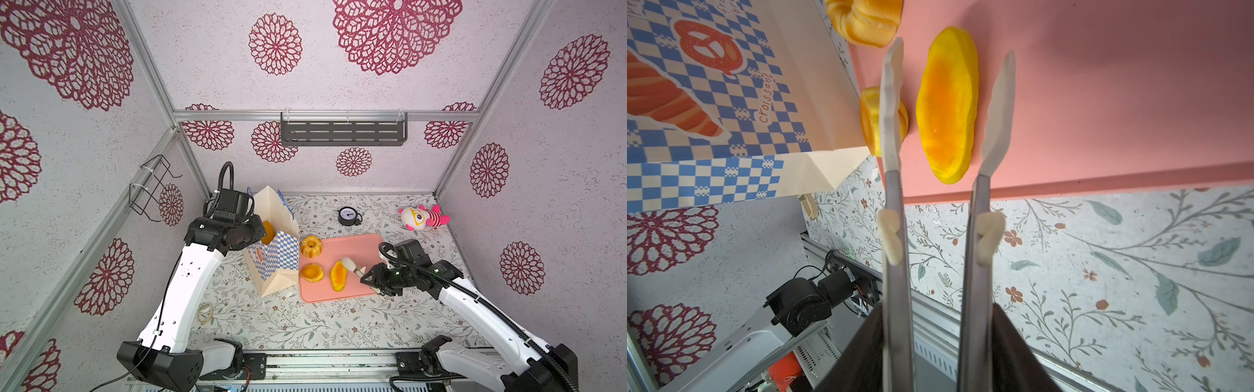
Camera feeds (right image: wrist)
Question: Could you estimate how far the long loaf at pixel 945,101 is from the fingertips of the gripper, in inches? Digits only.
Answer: 6.1

